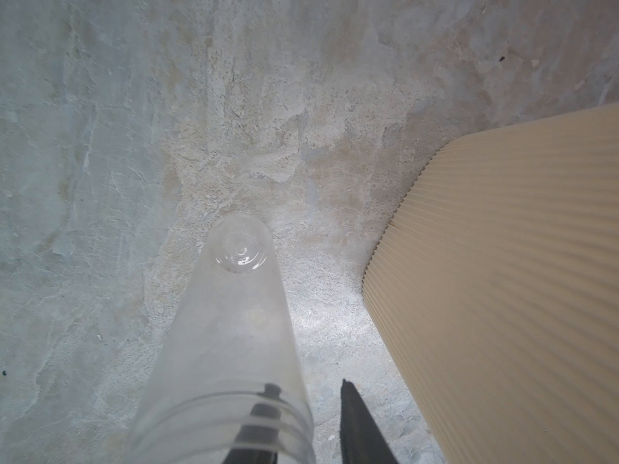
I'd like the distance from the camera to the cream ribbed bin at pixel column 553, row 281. About 0.101 m from the camera.
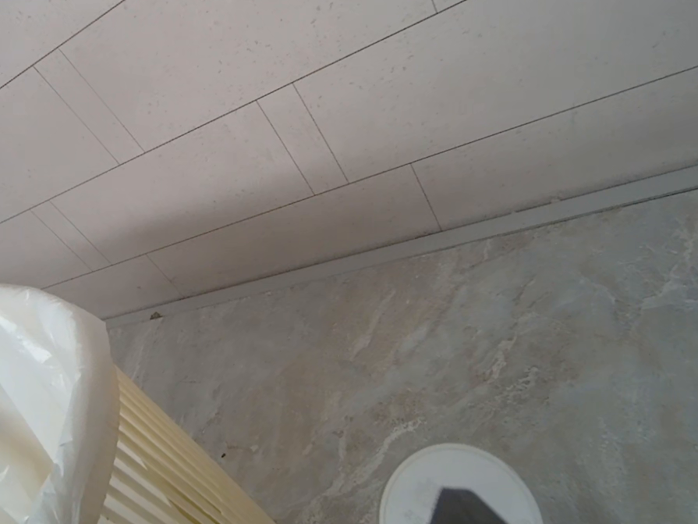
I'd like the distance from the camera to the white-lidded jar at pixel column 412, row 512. About 0.252 m from the camera.
